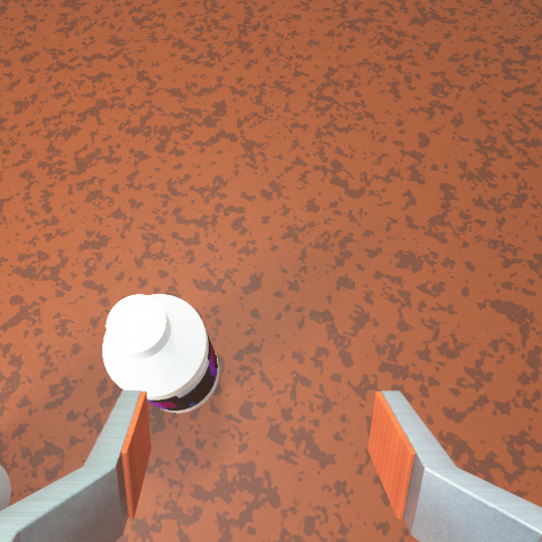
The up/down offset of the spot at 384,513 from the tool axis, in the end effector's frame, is 15.3cm down.
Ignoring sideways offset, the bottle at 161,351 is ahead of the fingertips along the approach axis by 7.9cm.
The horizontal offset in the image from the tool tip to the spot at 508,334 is 20.3cm right.
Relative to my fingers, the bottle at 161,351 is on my left.
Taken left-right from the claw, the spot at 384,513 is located 9.3cm right.
